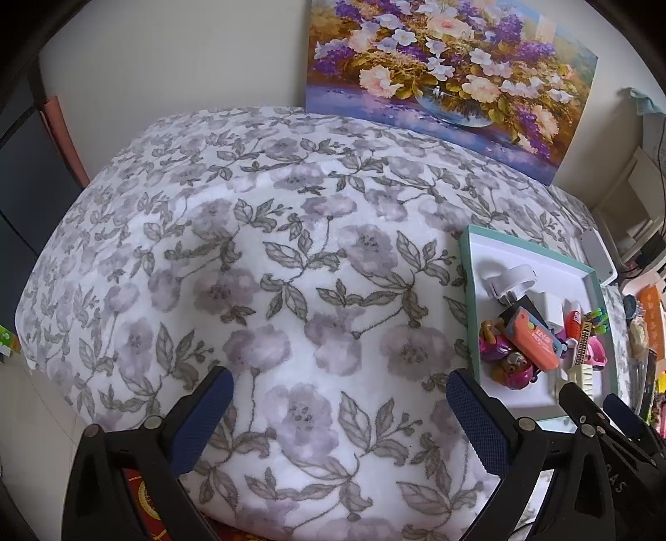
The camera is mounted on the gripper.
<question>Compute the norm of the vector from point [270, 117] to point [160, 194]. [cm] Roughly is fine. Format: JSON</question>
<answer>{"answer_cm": 28}</answer>
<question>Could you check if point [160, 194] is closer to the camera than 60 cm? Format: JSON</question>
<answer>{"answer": true}</answer>
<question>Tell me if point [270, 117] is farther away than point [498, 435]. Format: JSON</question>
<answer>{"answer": true}</answer>
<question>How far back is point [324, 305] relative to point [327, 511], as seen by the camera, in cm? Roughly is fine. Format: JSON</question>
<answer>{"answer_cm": 9}</answer>
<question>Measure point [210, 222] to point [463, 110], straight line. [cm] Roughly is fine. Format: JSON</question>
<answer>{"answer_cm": 50}</answer>
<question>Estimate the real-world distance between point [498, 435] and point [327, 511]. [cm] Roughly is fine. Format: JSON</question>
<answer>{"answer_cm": 18}</answer>
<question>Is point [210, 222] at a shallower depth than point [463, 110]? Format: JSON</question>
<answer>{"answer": true}</answer>
